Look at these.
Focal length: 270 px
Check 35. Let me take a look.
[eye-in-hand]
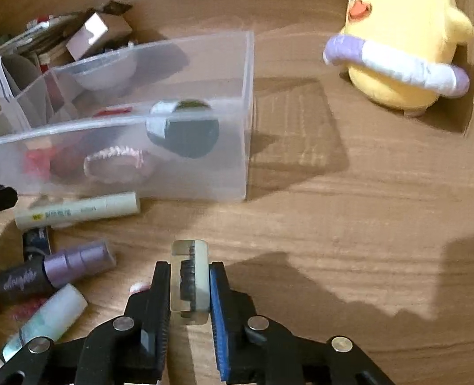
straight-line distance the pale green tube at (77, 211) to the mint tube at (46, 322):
84 millimeters
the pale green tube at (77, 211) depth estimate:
172 millimeters
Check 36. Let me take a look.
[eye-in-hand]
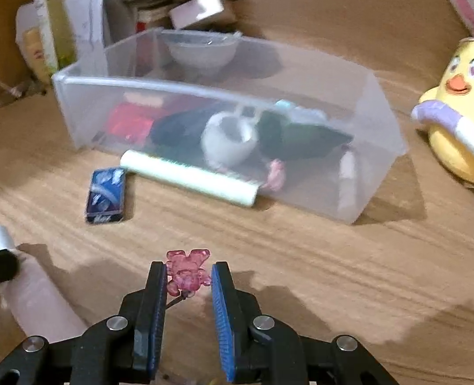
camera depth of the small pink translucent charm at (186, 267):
126 millimeters
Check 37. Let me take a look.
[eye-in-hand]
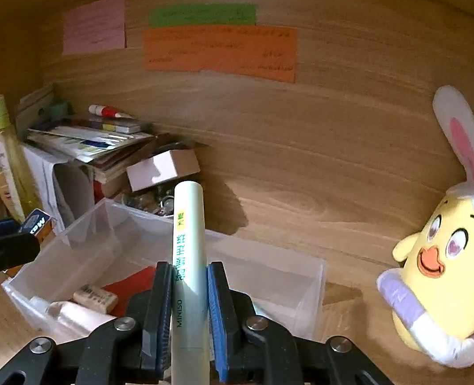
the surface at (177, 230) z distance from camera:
126 millimeters
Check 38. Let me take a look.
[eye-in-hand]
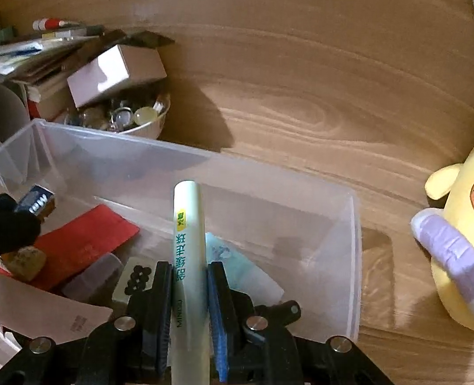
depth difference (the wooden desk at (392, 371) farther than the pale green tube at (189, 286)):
33 millimeters
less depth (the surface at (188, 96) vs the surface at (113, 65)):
the surface at (113, 65)
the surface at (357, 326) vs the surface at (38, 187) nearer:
the surface at (357, 326)
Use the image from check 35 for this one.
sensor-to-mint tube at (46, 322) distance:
116 millimeters
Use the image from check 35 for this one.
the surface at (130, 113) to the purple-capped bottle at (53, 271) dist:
208 millimeters
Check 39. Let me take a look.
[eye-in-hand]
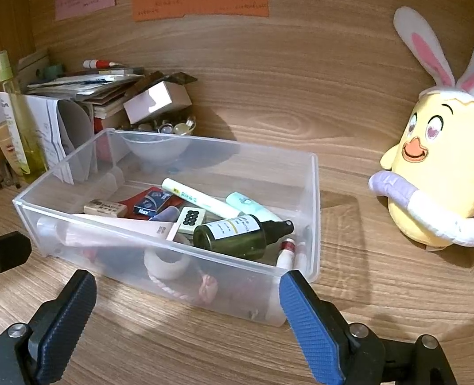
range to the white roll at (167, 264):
176 millimeters
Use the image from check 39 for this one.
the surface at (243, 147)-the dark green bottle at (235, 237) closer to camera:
the dark green bottle at (235, 237)
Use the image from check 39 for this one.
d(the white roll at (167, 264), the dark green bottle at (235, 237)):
62 millimeters
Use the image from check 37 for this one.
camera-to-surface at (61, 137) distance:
313 millimeters
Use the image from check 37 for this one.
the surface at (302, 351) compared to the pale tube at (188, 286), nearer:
the surface at (302, 351)
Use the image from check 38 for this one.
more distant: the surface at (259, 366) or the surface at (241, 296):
the surface at (241, 296)
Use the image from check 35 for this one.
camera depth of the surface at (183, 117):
137 millimeters
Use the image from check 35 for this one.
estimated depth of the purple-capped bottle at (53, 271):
133 millimeters
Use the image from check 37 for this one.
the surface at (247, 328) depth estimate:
77 millimeters
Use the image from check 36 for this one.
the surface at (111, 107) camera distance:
180 millimeters
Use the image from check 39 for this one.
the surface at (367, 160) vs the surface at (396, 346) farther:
the surface at (367, 160)
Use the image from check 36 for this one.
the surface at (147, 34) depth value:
267 millimeters
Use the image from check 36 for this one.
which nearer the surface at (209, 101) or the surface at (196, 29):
the surface at (209, 101)
